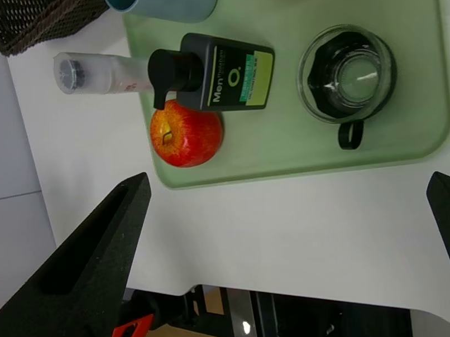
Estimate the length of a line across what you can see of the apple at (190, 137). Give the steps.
Actual span ≈ 8.1 cm
Opposite edges: (150, 125), (218, 146)
Span in pixels = √((218 - 150)² + (146 - 125)²) = 71 px
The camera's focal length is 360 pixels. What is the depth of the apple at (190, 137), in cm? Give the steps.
Distance from the camera = focal length · actual span / span in pixels = 360 · 8.1 / 71 = 41.1 cm
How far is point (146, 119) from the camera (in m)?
0.51
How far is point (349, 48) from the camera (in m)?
0.31
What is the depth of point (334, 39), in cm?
29.7
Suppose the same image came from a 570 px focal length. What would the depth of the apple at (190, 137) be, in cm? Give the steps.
Distance from the camera = focal length · actual span / span in pixels = 570 · 8.1 / 71 = 65.0 cm
